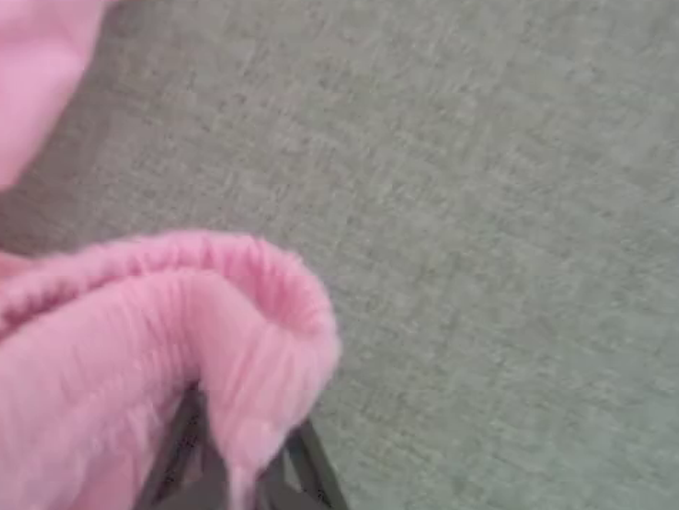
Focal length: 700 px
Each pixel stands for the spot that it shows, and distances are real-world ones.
Could you work out the distance between point x=183, y=56 and point x=20, y=159?
They're about 1.2 in apart.
please estimate depth for point x=601, y=136
I'd say 4.7 in.
If I'm looking through this camera, how far away is point x=236, y=67?
Somewhere near 4.6 in.
From the camera's viewpoint, is point x=468, y=25 closer in than point x=20, y=159? Yes or no?
No
